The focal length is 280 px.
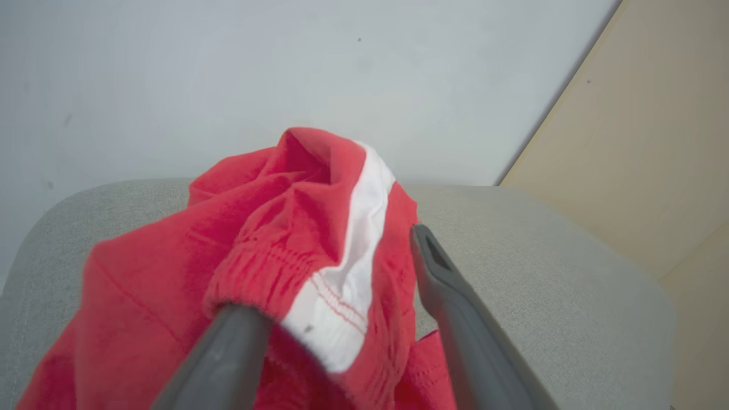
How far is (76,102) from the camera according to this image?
301 millimetres

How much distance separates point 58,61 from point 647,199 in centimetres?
100.7

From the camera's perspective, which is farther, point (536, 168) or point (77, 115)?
point (536, 168)

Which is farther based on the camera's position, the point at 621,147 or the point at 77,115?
the point at 621,147

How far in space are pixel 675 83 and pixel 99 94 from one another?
94.8cm

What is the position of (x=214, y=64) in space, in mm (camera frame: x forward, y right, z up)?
(351, -194, 208)

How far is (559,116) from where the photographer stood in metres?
0.651

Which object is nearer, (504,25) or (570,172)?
(504,25)

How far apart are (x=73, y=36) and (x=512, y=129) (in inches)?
30.59

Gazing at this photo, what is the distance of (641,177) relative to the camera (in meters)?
0.594

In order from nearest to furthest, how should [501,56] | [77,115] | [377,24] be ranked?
[77,115], [377,24], [501,56]

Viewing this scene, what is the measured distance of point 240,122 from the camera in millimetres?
415

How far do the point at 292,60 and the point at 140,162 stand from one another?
0.255m

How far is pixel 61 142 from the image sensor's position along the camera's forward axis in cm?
31.8

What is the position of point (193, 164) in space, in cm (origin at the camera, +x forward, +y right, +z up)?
(42.0, -26.2, 9.4)

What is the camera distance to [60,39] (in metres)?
0.263

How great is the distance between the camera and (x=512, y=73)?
0.561 m

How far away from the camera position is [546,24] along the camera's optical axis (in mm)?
517

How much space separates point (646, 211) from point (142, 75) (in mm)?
945

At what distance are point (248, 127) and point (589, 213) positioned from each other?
0.782 metres

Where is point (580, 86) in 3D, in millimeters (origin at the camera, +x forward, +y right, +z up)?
(611, 482, 316)

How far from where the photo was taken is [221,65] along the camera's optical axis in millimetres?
356

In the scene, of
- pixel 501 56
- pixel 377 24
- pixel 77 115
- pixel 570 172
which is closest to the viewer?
pixel 77 115
